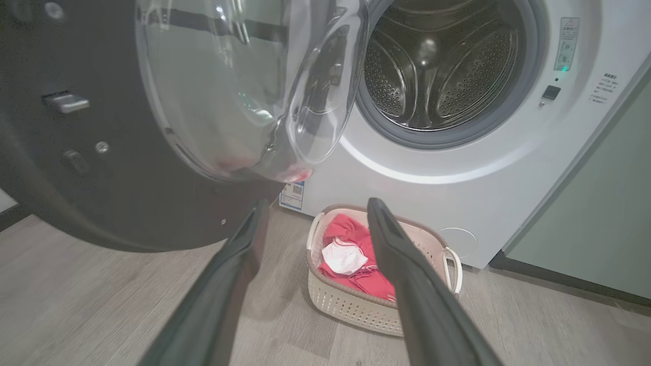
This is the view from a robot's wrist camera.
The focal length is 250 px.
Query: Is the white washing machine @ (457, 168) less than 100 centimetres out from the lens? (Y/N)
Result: Y
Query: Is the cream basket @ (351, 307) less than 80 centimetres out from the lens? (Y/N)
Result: Y
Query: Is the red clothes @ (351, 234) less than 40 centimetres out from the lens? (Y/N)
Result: N
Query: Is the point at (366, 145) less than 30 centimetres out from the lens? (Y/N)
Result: N
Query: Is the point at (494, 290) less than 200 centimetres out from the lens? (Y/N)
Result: Y
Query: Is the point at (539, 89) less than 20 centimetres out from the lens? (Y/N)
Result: N
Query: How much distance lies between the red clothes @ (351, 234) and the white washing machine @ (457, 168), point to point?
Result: Approximately 29.4 centimetres
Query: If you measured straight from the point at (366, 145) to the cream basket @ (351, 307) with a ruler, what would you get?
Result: Approximately 35.8 centimetres
